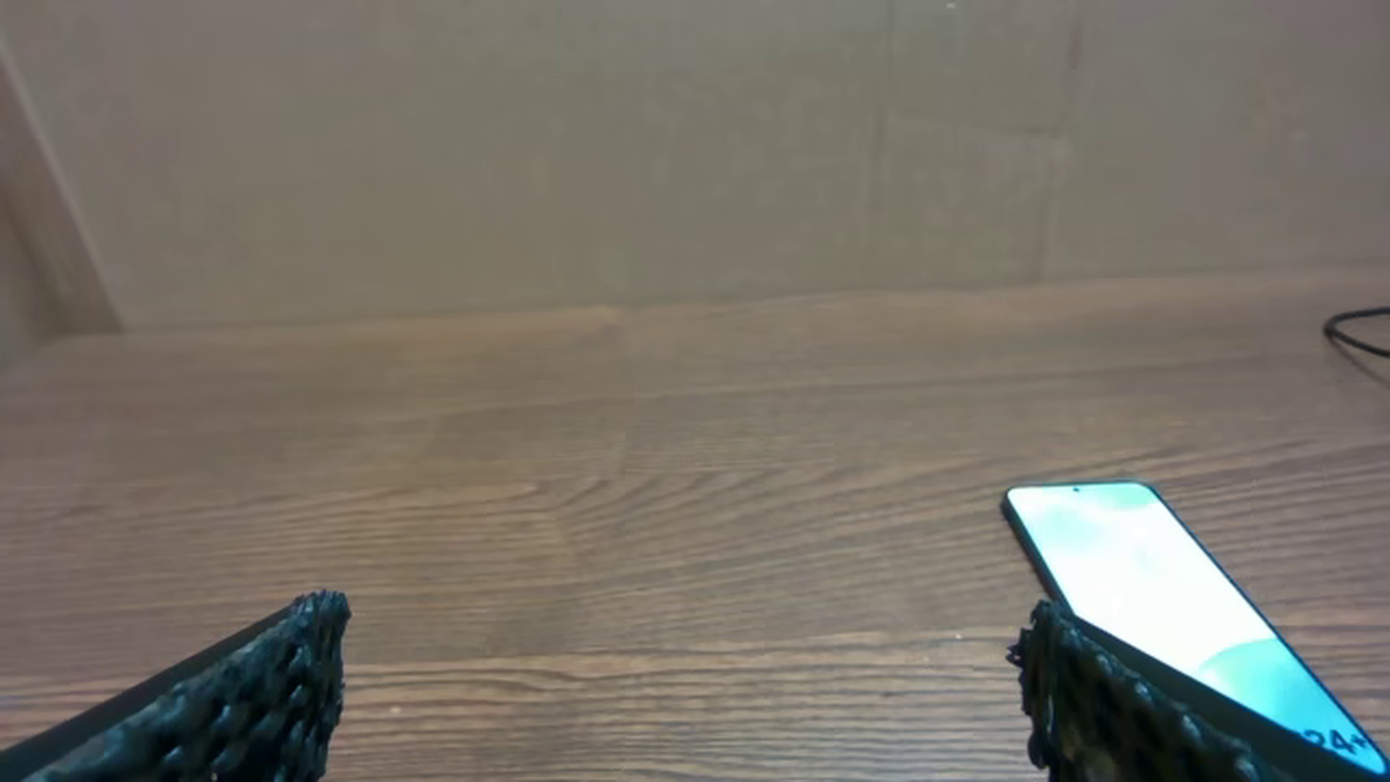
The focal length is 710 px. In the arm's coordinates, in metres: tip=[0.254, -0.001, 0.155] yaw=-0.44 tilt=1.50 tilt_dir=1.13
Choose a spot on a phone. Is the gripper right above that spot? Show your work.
Phone: pixel (1121, 561)
Going straight down, the gripper lands: below the picture
Offset right in the picture: about 0.188 m
Offset up in the picture: about 0.171 m
Picture right, in the arm's axes = (cos(yaw), sin(yaw)) = (cos(-0.44), sin(-0.44)) = (0.905, -0.426)
Picture up, in the arm's axes = (-sin(yaw), cos(yaw)) = (0.426, 0.905)
Move = offset right * picture right + offset up * picture up = 0.188 * (0.905, -0.426) + 0.171 * (0.426, 0.905) = (0.243, 0.075) m
Target = tip + move = (0.254, -0.001) + (0.243, 0.075) = (0.497, 0.074) m
Length of the move = sqrt(0.243^2 + 0.075^2) = 0.254 m
Lined up (within 0.02 m)? 0.254 >= 0.02, so no
